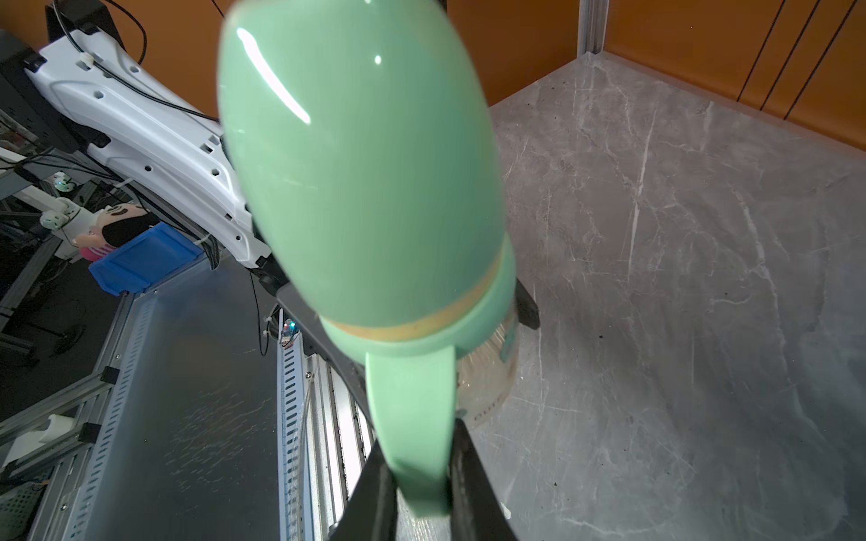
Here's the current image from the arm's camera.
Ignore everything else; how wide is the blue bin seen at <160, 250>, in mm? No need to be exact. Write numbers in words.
one hundred eighteen millimetres

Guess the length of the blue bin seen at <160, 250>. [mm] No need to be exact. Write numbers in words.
two hundred thirty-four millimetres

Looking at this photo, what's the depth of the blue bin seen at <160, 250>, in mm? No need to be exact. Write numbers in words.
seven hundred twenty-six millimetres

